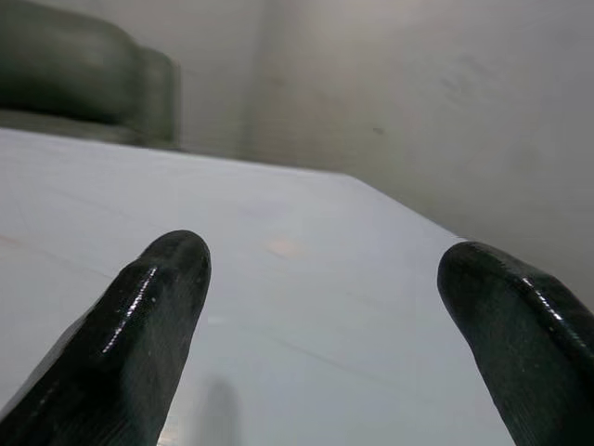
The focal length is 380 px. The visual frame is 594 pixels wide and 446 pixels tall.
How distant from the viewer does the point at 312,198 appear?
0.805 metres

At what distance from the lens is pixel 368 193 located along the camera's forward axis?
0.856 m

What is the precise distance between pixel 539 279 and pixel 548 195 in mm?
880

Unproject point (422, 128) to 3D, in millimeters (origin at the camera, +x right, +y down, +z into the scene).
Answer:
(303, -235, 958)

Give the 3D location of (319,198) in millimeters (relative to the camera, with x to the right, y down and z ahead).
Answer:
(36, -49, 809)

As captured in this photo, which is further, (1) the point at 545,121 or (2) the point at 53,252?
(1) the point at 545,121

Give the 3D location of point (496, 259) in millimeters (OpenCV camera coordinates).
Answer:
(42, 8, 83)

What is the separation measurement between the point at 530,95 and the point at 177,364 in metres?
0.949

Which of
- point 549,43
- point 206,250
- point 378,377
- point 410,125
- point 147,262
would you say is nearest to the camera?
point 147,262

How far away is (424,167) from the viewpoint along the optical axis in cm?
95.6

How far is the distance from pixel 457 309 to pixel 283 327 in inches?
10.60

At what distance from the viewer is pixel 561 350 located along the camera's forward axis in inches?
2.40

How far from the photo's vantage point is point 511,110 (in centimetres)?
82.6

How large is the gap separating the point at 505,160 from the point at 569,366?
0.885 m

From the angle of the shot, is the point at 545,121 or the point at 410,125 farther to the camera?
the point at 410,125

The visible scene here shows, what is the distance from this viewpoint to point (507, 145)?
0.830 metres

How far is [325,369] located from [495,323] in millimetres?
252

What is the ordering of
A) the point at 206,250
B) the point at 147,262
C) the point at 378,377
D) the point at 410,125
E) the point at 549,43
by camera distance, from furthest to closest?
the point at 410,125
the point at 549,43
the point at 378,377
the point at 206,250
the point at 147,262

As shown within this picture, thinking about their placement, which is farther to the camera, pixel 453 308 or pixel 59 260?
pixel 59 260

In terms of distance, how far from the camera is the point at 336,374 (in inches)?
12.06

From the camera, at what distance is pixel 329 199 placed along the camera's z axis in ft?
2.662

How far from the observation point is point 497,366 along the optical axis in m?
0.078

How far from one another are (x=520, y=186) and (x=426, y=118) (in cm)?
27.6
